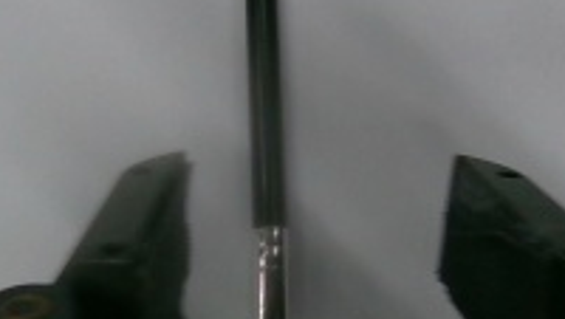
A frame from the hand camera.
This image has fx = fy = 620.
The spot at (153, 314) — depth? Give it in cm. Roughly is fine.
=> 8 cm
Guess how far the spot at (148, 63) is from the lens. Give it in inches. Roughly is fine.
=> 6 in
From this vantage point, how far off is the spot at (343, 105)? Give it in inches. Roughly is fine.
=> 6 in
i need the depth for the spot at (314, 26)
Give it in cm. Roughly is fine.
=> 15 cm
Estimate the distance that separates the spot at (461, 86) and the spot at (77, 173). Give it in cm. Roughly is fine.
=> 9 cm
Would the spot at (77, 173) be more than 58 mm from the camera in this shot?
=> yes
